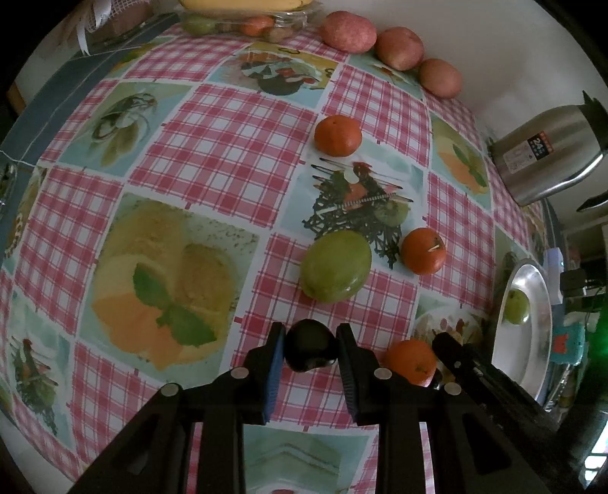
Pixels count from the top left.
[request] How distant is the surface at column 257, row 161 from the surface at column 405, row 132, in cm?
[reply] I get 16.3 centimeters.
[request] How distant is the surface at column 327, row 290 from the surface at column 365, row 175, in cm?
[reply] I get 11.1 centimeters.
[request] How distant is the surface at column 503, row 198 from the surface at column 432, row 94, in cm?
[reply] I get 19.2 centimeters.
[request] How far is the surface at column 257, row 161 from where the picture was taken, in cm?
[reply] Depth: 15.8 centimeters.
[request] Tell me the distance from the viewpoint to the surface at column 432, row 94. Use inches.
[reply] The surface at column 432, row 94 sits about 9.8 inches away.
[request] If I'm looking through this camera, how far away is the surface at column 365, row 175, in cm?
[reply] Roughly 18.1 centimeters.
